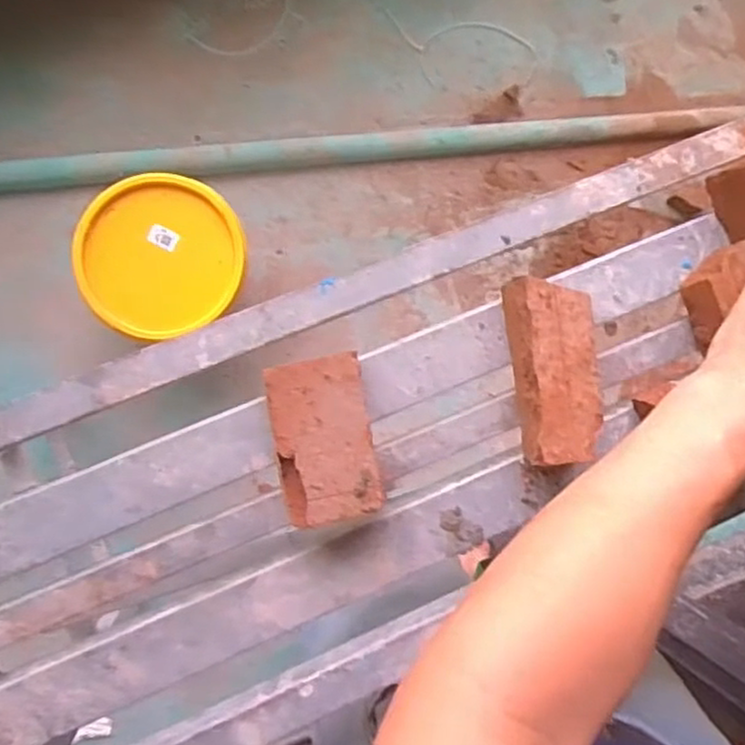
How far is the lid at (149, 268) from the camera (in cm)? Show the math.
Opposite edges: (71, 255), (247, 256)
True size ≈ 25.9 cm
Size in pixels = √((247 - 71)² + (256 - 255)²) = 176 px
Focal length ≈ 710 px
Depth = focal length · true size / size in pixels = 710 · 25.9 / 176 = 104.5 cm
